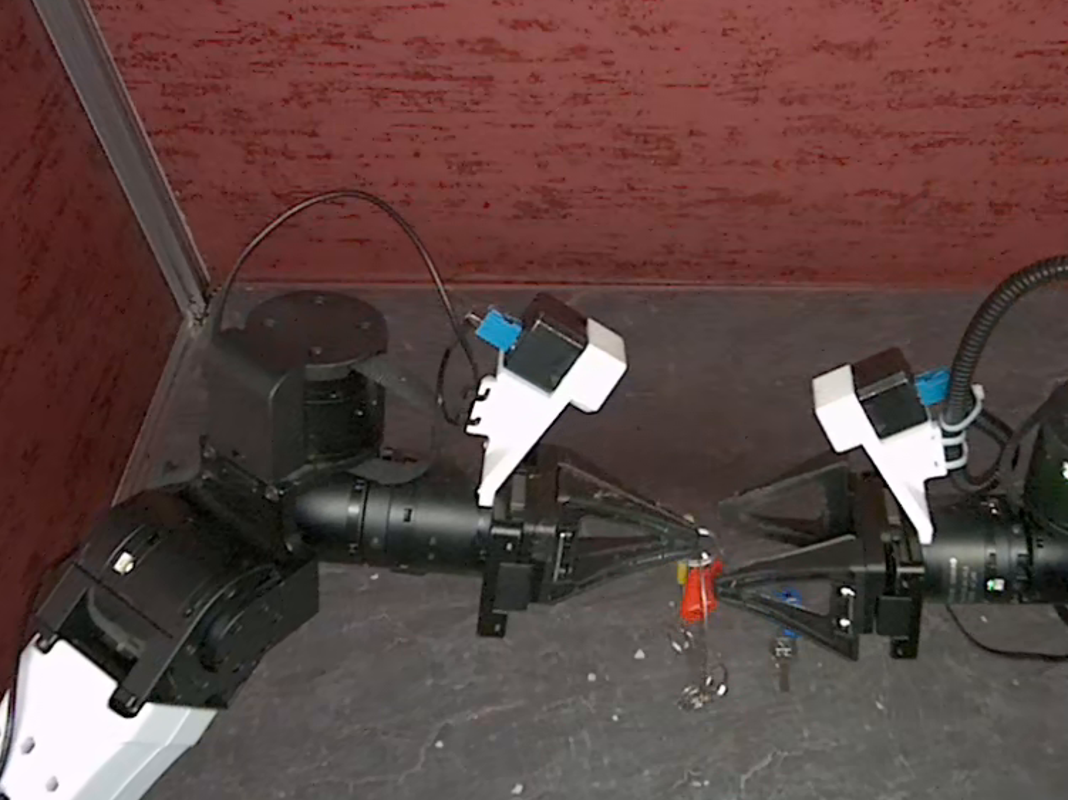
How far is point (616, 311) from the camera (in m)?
1.23
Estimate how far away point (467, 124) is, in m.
1.09
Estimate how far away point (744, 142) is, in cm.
110.3
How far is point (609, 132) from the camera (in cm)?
109.0
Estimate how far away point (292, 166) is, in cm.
113.4
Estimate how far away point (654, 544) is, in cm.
50.5
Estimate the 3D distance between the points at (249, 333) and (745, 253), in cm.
87.4
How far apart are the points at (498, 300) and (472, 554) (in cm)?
79.5
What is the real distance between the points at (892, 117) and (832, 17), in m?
0.15
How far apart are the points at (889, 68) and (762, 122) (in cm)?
13.8
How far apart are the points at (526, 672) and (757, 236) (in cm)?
57.1
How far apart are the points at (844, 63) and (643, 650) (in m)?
0.61
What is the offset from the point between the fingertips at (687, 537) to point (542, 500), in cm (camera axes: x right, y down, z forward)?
-6.7, -2.4, -5.3
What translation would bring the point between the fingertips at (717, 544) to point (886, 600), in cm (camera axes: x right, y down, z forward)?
7.7, 1.8, -5.7
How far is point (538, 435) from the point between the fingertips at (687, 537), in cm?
10.4
